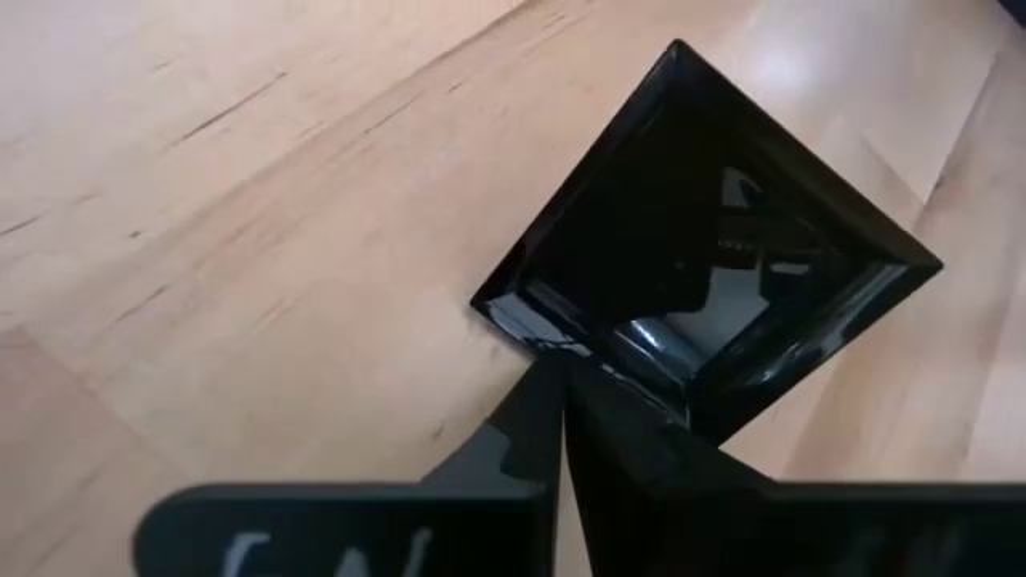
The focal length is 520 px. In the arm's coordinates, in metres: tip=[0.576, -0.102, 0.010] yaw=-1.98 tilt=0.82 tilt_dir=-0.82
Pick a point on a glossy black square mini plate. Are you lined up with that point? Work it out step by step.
Glossy black square mini plate: pixel (707, 263)
Going straight down, the gripper lands at: (558, 387)
Error right in the image ~ 0.012 m
Error up in the image ~ 0.016 m
Image right, in the arm's axes = (cos(yaw), sin(yaw)) = (cos(-1.98), sin(-1.98)) = (-0.398, -0.917)
Image up, in the arm's axes = (-sin(yaw), cos(yaw)) = (0.917, -0.398)
Move = error right * image right + error up * image up = 0.012 * (-0.398, -0.917) + 0.016 * (0.917, -0.398) = (0.010, -0.017) m
New position = tip + move = (0.576, -0.102) + (0.010, -0.017) = (0.586, -0.119) m
Distance to move = sqrt(0.010**2 + (-0.017)**2) = 0.01972 m
Lined up (within 0.02 m)? 0.01972 < 0.02, so yes
